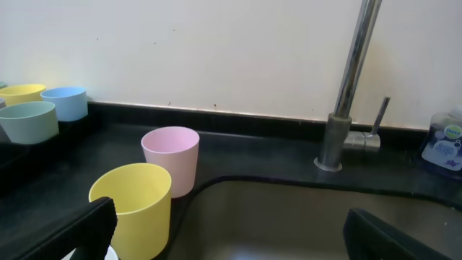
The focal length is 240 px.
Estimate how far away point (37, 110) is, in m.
0.401
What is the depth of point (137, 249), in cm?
21.8
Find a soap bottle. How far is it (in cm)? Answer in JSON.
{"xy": [441, 147], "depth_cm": 38.0}
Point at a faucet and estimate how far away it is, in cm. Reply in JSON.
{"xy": [349, 86], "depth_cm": 35.2}
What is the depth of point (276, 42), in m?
0.443
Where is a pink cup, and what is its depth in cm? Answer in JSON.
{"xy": [171, 159], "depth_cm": 29.0}
